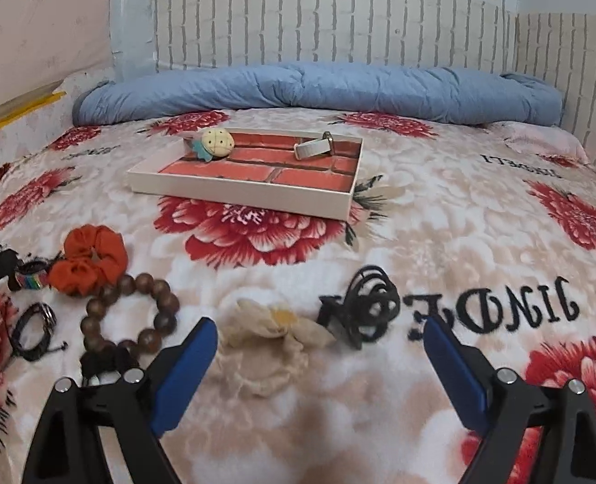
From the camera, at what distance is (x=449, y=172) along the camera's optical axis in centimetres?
41.2

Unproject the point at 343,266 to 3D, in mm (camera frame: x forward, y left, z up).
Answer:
(257, -42, -22)

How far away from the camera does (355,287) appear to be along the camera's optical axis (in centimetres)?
18.1

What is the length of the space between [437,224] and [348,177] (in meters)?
0.154

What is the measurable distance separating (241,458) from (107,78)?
5.245ft

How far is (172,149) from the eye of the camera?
0.452 m

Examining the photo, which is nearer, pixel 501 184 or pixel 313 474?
pixel 313 474

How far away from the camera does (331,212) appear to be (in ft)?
1.019

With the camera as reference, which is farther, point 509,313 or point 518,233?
point 518,233

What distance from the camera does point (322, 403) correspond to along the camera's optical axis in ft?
0.489

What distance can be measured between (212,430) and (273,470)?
0.041 meters

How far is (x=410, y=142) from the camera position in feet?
1.729

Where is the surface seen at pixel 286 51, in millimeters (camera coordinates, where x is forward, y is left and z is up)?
(1068, 67, 863)

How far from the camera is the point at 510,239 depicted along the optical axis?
27.4 centimetres

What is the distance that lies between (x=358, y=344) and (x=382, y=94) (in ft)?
2.704

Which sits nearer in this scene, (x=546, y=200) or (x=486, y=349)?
(x=486, y=349)

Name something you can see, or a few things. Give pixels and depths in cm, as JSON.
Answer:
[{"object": "blanket", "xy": [455, 222], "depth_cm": 30.3}]

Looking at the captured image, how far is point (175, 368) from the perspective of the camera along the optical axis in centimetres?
7.6
